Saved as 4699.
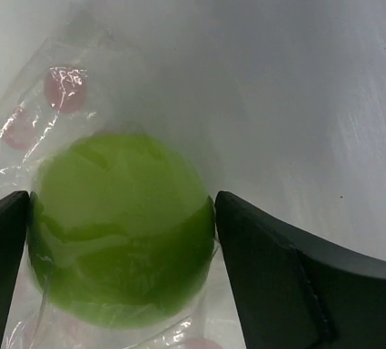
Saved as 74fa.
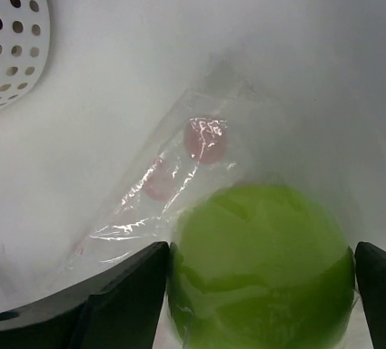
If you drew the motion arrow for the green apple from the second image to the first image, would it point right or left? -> left
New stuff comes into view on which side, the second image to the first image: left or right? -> right
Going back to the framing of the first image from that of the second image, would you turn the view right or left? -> right
